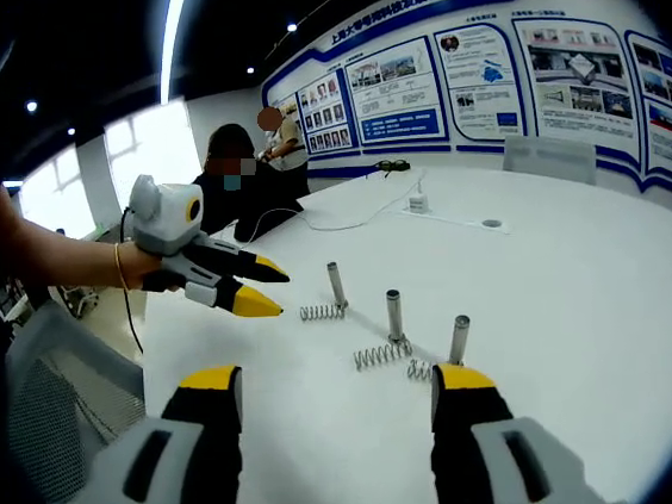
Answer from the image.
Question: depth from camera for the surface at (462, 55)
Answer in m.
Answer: 1.419

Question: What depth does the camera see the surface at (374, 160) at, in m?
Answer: 2.875

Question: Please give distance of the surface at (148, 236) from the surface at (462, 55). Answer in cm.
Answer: 240.4

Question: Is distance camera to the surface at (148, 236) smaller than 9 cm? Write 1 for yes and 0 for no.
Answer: 0

